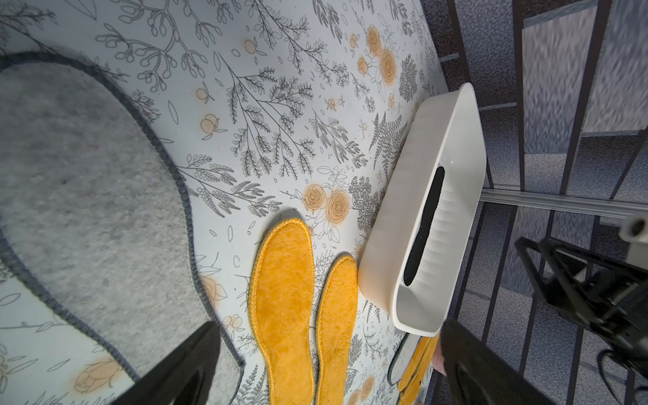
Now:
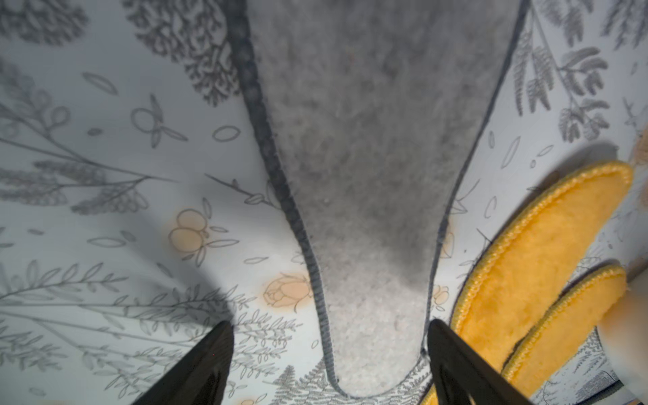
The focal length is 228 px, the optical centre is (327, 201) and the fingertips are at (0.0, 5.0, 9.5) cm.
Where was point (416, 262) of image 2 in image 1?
[191, 311]
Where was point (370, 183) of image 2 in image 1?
[130, 286]
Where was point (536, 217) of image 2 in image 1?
[264, 256]
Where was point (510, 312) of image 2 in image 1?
[284, 309]
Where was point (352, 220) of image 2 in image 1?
[127, 309]
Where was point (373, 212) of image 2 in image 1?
[140, 299]
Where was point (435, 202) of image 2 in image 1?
[183, 277]
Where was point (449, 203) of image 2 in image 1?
[193, 274]
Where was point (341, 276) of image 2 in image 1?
[136, 344]
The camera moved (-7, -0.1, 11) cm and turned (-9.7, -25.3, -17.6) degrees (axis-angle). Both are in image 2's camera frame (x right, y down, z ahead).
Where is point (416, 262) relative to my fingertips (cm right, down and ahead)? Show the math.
In image 1: (191, 311)
Lens distortion: small
With the camera's turn undone = (191, 311) rotated by (9.7, 25.3, 17.6) degrees = (292, 231)
Shift in x = 292 - 416 = -124 px
Pixels from centre = 292 - 327 = -35 px
Depth = (focal length * move right - pixels from centre * move ahead) / shift = (228 * (-7) - (-35) * 11) / (-124) = (-1596 - (-385)) / (-124) = -1211 / (-124) = 9.8 cm
Right of the camera = (x - centre x) * depth / focal length = (416 - 327) * 9.8 / 228 = 3.8 cm
Down from the camera = (y - centre y) * depth / focal length = (262 - 201) * 9.8 / 228 = 2.6 cm
From the fingertips = (right, down, depth) - fingertips = (3.8, 2.6, 9.8) - (0.0, 5.0, 9.5) = (3.8, -2.4, 0.3) cm
Between the fingers? no
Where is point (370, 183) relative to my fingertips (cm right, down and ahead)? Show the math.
In image 1: (130, 286)
Lens distortion: small
With the camera's turn undone = (130, 286) rotated by (9.7, 25.3, 17.6) degrees = (259, 196)
Shift in x = 259 - 370 = -111 px
Pixels from centre = 259 - 327 = -68 px
Depth = (focal length * move right - pixels from centre * move ahead) / shift = (228 * (-7) - (-68) * 11) / (-111) = (-1596 - (-748)) / (-111) = -848 / (-111) = 7.6 cm
Right of the camera = (x - centre x) * depth / focal length = (370 - 327) * 7.6 / 228 = 1.4 cm
Down from the camera = (y - centre y) * depth / focal length = (183 - 201) * 7.6 / 228 = -0.6 cm
From the fingertips = (right, down, depth) - fingertips = (1.4, -0.6, 7.6) - (0.0, 5.0, 9.5) = (1.4, -5.6, -1.9) cm
Between the fingers? no
